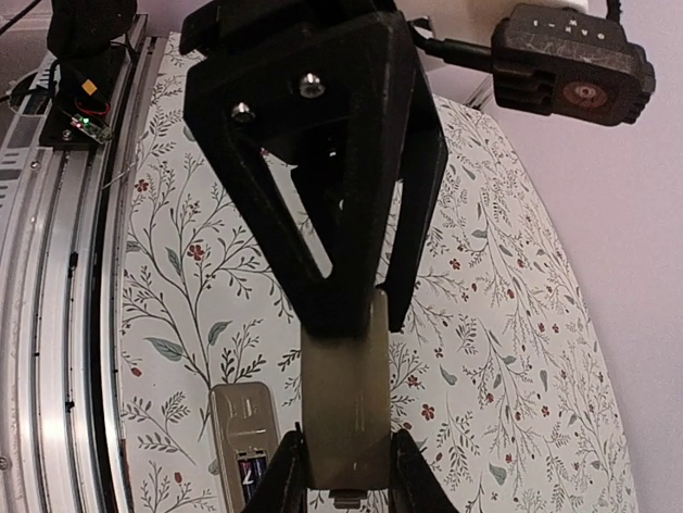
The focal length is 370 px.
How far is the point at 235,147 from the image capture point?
0.09 meters

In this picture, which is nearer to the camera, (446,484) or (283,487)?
(283,487)

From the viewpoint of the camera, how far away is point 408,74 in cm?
8.6

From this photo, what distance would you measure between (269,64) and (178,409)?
0.850 ft

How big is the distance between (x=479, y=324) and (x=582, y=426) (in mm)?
251

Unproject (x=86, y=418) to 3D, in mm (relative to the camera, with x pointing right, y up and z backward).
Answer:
(-192, -122, -214)

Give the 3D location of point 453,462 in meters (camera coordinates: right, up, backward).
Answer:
(0.113, -0.208, -0.324)

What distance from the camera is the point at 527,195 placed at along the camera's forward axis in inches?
25.79

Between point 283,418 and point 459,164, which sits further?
point 459,164

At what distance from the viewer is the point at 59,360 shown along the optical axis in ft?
0.73

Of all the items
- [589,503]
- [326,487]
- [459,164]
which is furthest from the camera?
[459,164]

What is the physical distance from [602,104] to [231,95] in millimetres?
115

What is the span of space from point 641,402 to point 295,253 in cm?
69.7

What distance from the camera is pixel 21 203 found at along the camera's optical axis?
10.08 inches

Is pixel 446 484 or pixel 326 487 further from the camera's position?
pixel 446 484

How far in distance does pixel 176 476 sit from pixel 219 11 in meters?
0.29

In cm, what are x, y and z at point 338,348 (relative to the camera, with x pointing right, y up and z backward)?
(-0.1, -2.4, -9.5)

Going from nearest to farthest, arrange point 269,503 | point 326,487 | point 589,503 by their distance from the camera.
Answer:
point 269,503, point 326,487, point 589,503

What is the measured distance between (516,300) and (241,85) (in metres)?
0.49

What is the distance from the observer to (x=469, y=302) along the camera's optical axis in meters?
0.44

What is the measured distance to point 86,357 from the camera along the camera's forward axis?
23.7 centimetres

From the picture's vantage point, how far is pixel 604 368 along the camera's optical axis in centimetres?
51.6

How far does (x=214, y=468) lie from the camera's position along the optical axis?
240 mm
